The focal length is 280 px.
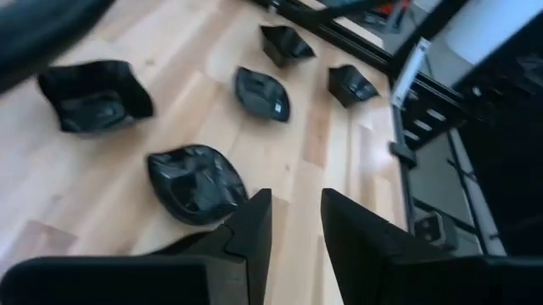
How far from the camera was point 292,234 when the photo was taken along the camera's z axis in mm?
313

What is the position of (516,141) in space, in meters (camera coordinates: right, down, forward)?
(1.825, -0.107, 2.040)

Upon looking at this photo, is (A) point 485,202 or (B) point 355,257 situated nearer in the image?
(B) point 355,257

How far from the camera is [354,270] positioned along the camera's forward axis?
0.246ft

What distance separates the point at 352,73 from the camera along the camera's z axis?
522mm

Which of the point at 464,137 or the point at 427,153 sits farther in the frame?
the point at 464,137

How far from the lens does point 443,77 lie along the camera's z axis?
122.61 inches

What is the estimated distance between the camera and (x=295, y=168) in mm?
371

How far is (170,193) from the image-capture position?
0.835 feet

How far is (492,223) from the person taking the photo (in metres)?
1.957

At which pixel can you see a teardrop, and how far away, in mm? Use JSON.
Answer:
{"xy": [196, 181], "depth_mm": 273}

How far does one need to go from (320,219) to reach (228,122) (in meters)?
0.173

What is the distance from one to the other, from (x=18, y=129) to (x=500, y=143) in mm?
2783

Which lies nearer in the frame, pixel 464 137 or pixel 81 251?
pixel 81 251

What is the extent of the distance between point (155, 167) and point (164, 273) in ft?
0.819

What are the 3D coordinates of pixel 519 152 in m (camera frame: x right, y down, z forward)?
(1.805, -0.023, 1.990)

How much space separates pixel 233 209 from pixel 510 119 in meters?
2.701

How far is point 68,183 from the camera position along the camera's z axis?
0.810 feet
